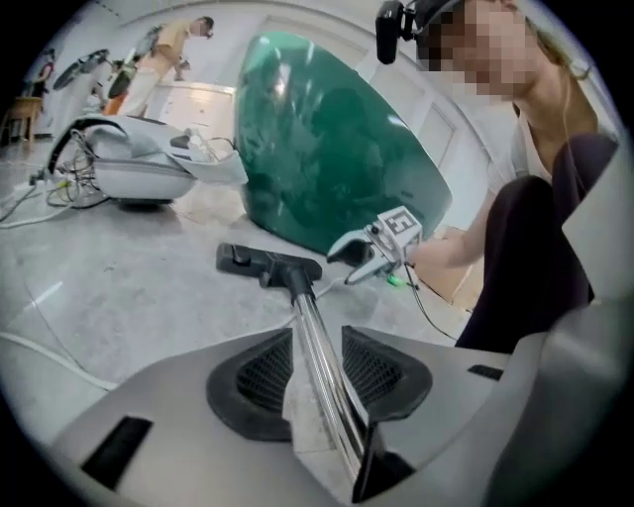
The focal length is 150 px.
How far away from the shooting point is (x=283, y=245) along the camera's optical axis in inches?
19.91

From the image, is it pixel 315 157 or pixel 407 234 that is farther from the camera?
pixel 315 157

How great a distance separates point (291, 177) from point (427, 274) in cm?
144.5

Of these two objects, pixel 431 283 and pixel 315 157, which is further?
pixel 431 283

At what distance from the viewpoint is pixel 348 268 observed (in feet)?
1.955

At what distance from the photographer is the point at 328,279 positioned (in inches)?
17.04

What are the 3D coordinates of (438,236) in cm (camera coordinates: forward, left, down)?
(120.4, -116.0, -17.4)

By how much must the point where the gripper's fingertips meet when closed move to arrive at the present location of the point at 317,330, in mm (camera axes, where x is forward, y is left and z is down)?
(83, 8, 51)

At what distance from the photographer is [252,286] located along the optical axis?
0.264 metres

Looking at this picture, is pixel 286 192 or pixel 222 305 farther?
pixel 286 192

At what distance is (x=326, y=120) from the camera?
12.76 inches

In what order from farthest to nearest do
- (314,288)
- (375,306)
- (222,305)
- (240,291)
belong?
(375,306)
(314,288)
(240,291)
(222,305)

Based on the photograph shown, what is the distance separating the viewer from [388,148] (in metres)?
0.364

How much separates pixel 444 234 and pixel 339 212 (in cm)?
131.1

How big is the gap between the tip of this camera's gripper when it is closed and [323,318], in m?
0.183

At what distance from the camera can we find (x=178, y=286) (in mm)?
175

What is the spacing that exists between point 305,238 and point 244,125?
0.427 metres

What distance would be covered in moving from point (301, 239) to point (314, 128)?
0.356m

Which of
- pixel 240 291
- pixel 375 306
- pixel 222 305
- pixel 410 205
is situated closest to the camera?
pixel 222 305

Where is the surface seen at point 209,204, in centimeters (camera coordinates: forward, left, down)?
(52.2, 44.1, -20.5)

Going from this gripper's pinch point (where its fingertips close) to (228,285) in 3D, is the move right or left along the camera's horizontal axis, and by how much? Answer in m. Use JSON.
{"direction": "left", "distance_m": 0.162}

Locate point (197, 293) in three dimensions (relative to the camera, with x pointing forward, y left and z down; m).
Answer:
(0.187, 0.180, 0.059)

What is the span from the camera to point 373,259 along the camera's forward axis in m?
0.282

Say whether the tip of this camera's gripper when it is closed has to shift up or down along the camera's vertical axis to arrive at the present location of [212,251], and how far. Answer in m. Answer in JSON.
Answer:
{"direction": "up", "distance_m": 0.061}

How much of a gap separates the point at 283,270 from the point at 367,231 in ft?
0.656

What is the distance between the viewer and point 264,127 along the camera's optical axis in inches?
13.31

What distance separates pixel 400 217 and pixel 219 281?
14.38 inches
